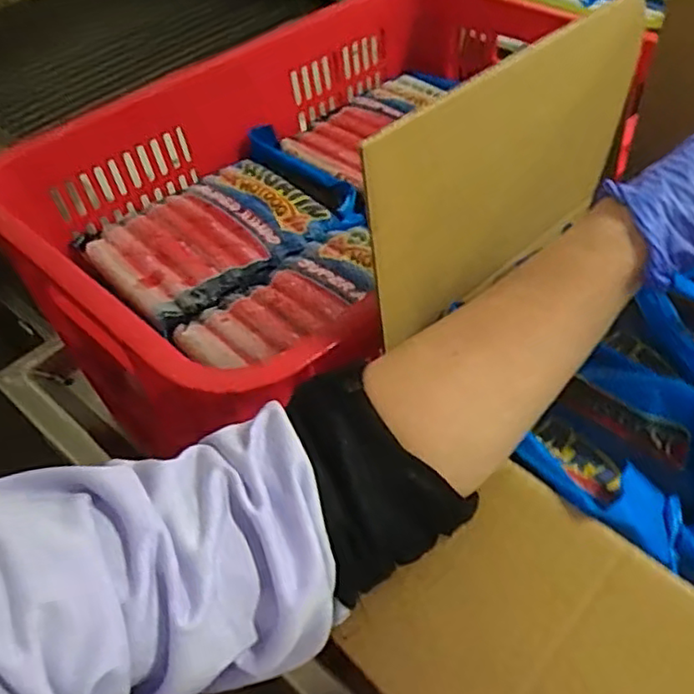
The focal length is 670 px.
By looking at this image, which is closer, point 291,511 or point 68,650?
point 68,650

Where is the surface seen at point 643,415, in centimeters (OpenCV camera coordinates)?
(15.0, 3.5, 33.4)

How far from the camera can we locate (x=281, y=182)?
659mm

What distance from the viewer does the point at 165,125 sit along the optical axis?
0.62 m

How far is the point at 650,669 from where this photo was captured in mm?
263

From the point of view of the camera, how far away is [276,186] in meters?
0.65

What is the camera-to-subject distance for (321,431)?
0.28 m

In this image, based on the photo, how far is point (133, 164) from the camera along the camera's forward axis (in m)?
0.63

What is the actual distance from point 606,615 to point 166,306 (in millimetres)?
396

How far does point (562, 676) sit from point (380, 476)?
11.5cm

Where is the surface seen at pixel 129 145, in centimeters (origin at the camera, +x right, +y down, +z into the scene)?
(-19.6, -18.1, 61.4)

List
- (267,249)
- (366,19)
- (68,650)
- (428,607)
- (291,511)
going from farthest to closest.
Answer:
1. (366,19)
2. (267,249)
3. (428,607)
4. (291,511)
5. (68,650)

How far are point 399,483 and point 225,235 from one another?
1.241 feet

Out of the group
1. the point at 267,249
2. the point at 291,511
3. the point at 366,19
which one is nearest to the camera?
the point at 291,511

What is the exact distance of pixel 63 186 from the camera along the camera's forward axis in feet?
1.99

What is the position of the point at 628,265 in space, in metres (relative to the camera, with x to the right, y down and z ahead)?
(0.116, -0.034, 0.273)

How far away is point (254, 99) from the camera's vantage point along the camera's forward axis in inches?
26.74

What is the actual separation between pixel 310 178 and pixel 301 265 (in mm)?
144

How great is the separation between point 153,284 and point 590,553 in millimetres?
406

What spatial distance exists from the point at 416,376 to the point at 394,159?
0.309 ft

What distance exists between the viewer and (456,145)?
33.7 centimetres

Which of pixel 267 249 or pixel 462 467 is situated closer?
pixel 462 467
